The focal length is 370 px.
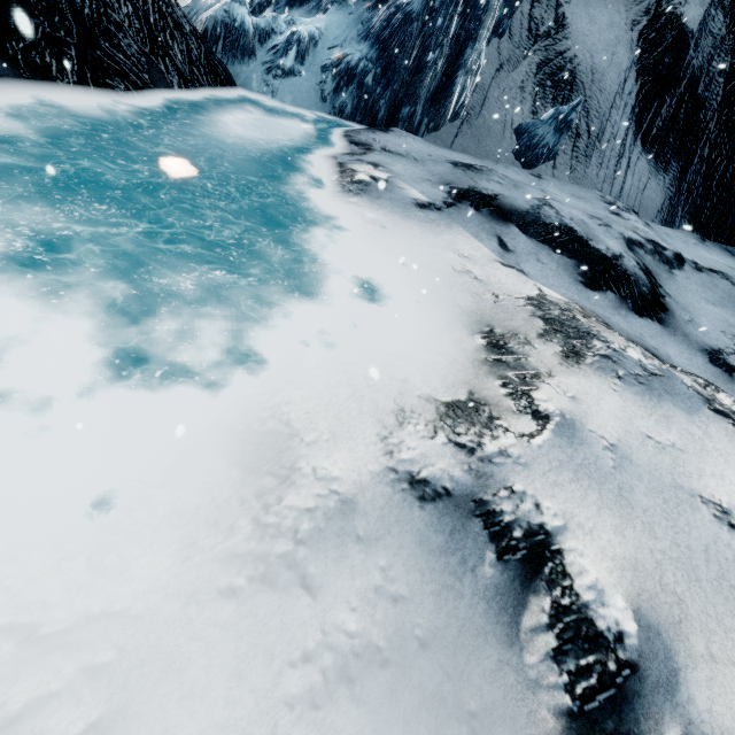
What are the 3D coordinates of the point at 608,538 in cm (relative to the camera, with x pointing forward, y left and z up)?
(266, -174, -124)

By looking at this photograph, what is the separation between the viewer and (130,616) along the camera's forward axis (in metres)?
1.83

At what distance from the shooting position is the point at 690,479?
3.28 m

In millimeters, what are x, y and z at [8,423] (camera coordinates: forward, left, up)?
(2375, 2319, -360)

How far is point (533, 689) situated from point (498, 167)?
12559 millimetres

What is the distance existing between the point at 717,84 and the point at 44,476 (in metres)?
20.6

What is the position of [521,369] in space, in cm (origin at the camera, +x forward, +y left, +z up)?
(397, -167, -2)

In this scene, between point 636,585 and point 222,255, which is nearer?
point 636,585

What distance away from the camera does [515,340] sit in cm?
441

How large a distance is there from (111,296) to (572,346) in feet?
16.4

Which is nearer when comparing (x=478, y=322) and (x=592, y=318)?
(x=478, y=322)

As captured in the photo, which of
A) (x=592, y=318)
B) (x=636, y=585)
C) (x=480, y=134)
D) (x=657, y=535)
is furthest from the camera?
(x=480, y=134)

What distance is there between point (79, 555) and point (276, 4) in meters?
15.1

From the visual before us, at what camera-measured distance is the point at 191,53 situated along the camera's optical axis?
7.79 metres

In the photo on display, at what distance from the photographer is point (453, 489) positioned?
269 cm

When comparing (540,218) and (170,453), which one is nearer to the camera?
(170,453)

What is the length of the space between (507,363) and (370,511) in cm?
241

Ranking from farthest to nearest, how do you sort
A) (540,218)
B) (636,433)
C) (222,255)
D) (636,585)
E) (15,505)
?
(540,218) > (222,255) > (636,433) > (636,585) > (15,505)

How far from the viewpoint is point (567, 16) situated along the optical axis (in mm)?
12789

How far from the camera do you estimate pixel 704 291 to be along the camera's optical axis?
893cm

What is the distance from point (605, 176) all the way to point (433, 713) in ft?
49.1

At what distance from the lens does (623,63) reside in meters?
12.7

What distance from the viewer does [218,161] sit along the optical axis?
6.33 meters
